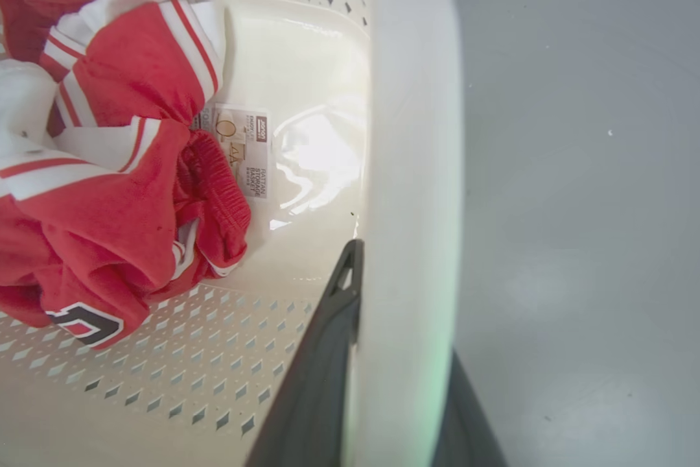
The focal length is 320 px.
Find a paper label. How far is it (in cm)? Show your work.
Location: (234, 124)
Opposite edges: (216, 104), (270, 173)
Size in pixels = √((270 - 216)² + (173 - 104)²) = 88 px
Physical size ≈ 5.6 cm
Distance from the camera = focal length · physical size / size in pixels = 320 · 5.6 / 88 = 20.4 cm
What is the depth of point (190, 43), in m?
0.19
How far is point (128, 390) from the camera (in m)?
0.16
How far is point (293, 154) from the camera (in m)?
0.22
